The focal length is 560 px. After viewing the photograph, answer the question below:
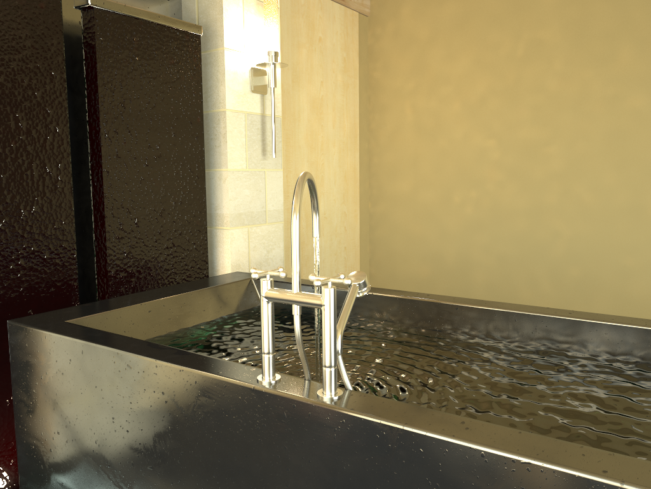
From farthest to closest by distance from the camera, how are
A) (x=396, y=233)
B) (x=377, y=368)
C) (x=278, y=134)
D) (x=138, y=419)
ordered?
(x=396, y=233) → (x=278, y=134) → (x=377, y=368) → (x=138, y=419)

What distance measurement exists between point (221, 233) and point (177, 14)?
1.19 m

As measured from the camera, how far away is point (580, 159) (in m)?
3.90

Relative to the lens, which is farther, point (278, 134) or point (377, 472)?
point (278, 134)

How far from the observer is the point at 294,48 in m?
3.89

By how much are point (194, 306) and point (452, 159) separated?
282 centimetres

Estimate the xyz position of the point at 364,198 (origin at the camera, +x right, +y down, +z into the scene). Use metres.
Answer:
(0.33, -0.31, 4.81)

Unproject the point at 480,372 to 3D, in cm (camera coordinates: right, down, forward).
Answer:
(44, 39, 161)

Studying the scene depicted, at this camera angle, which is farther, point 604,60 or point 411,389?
point 604,60

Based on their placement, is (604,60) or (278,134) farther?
(604,60)

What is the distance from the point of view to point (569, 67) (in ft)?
12.8

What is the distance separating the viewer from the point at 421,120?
4533mm

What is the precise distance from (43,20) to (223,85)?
3.14ft

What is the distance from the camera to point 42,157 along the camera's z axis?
215 centimetres

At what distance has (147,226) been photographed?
2.57 m

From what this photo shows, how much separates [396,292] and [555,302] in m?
2.39

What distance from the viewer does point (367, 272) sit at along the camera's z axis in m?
4.92

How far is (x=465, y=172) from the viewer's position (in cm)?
437

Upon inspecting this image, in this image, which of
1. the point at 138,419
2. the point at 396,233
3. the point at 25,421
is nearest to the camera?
the point at 138,419

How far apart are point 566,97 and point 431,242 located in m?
1.46

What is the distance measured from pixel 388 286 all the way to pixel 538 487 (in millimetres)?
3968

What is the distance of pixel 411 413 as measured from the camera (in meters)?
1.07

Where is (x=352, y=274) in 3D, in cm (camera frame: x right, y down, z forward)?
(6, 9, 133)
